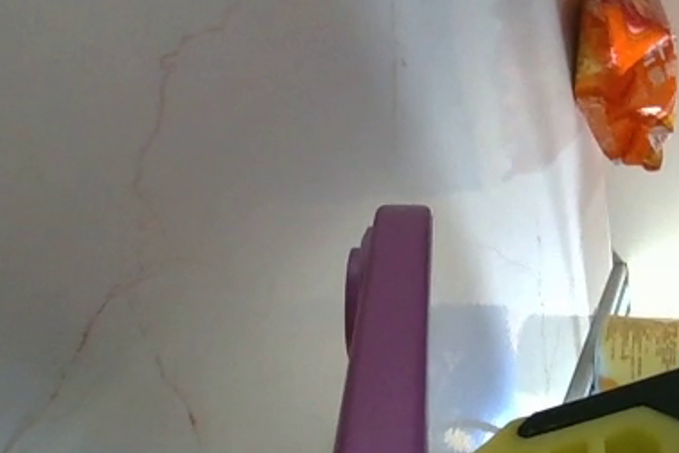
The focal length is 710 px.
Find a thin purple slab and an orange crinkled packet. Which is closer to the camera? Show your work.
Thin purple slab: pixel (388, 407), depth ≈ 6.7 cm
Orange crinkled packet: pixel (626, 56), depth ≈ 41.9 cm
Compare the depths: 6.7 < 41.9
Closer to the camera: thin purple slab
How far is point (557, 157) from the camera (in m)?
0.423
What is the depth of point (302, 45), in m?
0.191
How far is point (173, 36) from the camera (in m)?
0.149
